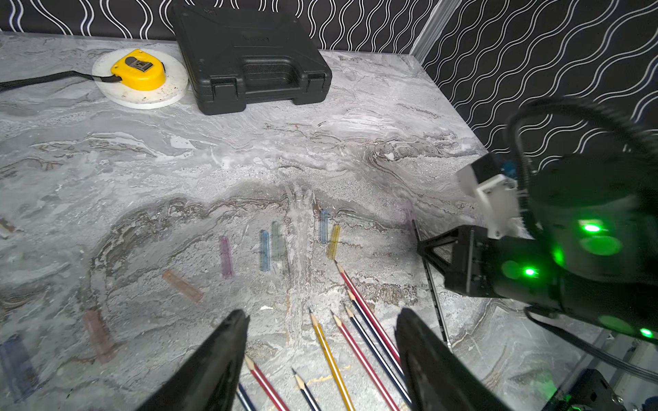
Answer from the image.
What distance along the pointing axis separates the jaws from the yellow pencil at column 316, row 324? About 11.0 centimeters.
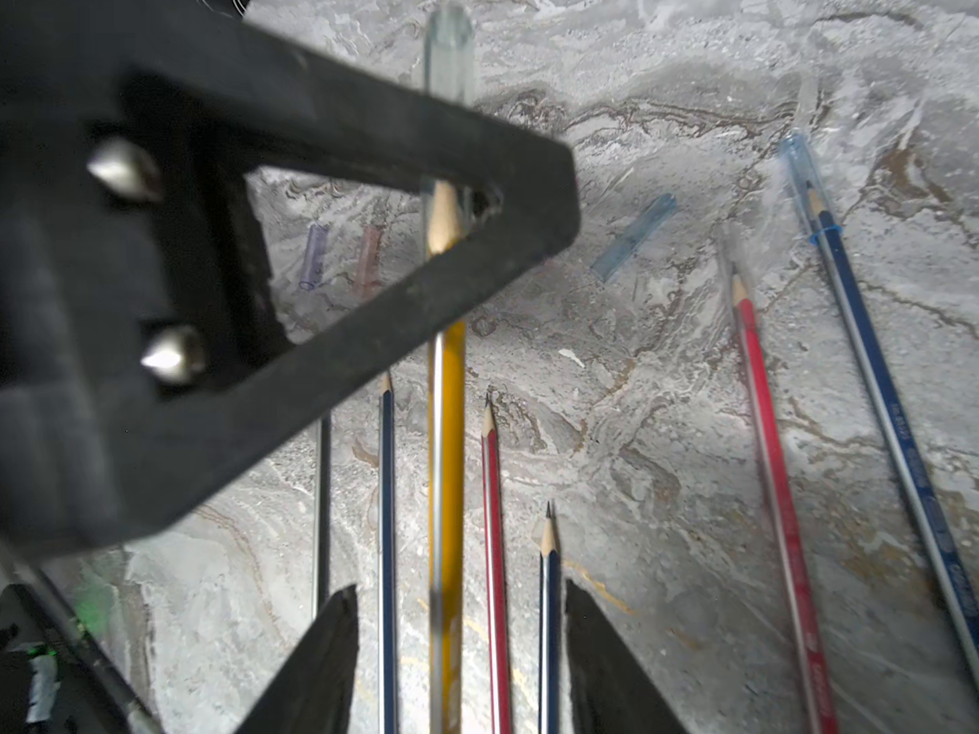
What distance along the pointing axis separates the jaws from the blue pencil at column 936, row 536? About 3.7 centimeters.
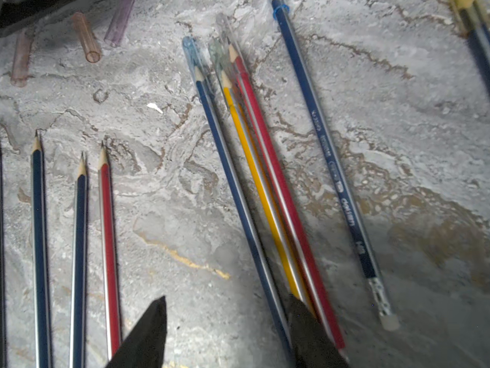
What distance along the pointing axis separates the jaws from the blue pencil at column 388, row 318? About 0.9 centimeters.
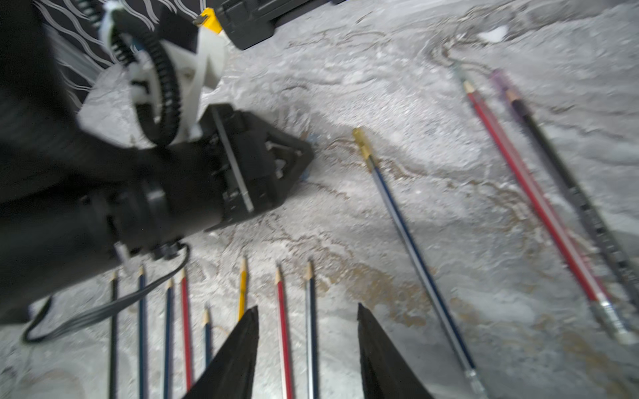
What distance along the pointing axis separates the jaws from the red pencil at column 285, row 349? About 4.3 centimeters.
